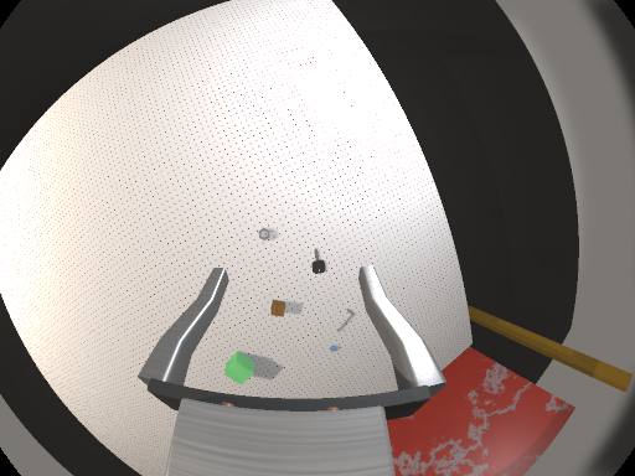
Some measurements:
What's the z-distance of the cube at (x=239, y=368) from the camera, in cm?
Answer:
38.7 centimetres
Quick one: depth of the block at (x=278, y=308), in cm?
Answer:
41.4 centimetres
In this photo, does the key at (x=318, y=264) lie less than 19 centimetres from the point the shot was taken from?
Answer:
no
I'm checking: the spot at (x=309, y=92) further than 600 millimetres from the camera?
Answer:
no
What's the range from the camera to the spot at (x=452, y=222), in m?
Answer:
1.410 metres
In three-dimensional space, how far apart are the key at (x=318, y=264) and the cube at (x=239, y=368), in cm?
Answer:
25.5 centimetres
